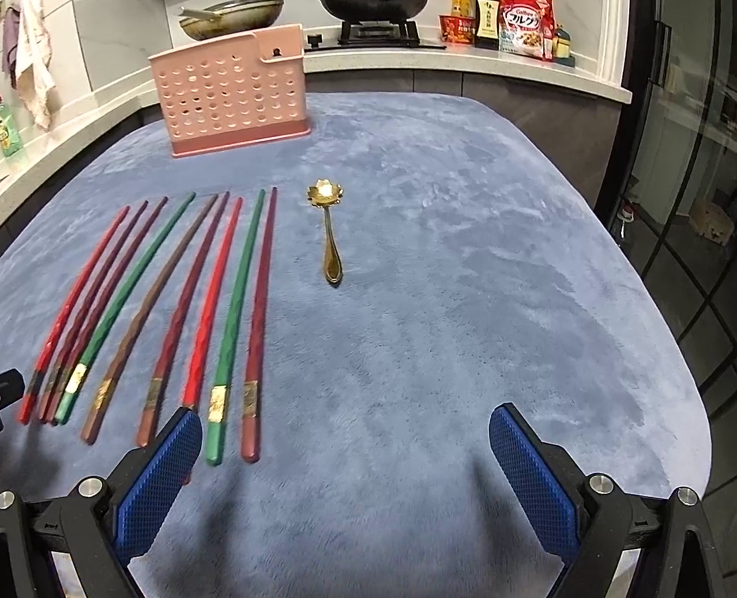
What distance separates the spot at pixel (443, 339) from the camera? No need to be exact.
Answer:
Approximately 19 centimetres.
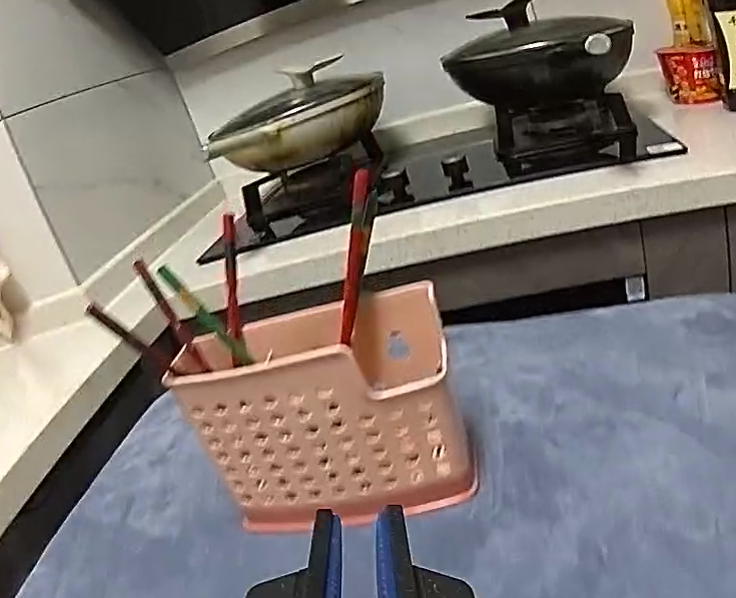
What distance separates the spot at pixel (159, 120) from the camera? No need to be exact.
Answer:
Approximately 124 centimetres.
